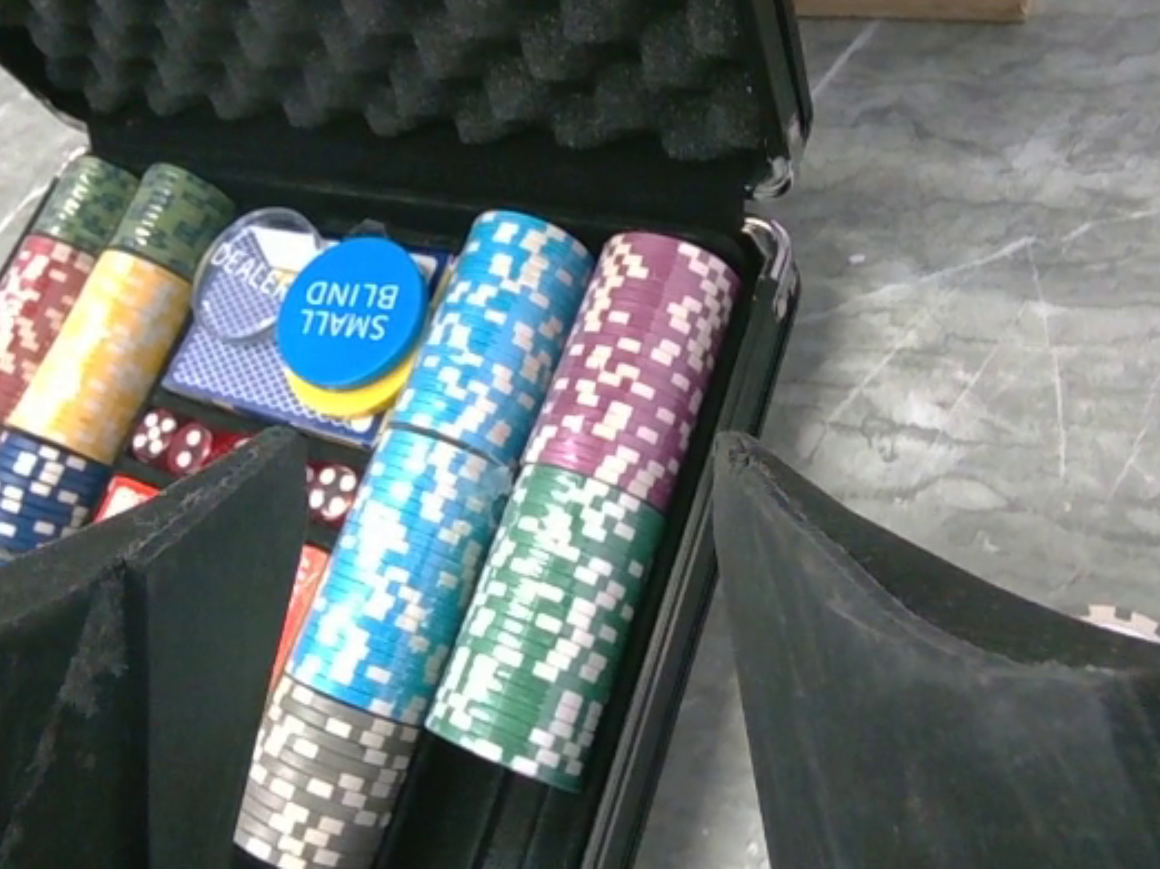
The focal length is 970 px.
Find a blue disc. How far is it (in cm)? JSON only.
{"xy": [350, 318], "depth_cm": 29.1}
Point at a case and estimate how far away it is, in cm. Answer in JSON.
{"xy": [423, 14], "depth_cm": 26.2}
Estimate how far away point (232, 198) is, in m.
0.347
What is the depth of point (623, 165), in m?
0.273
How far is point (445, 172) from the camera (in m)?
0.302
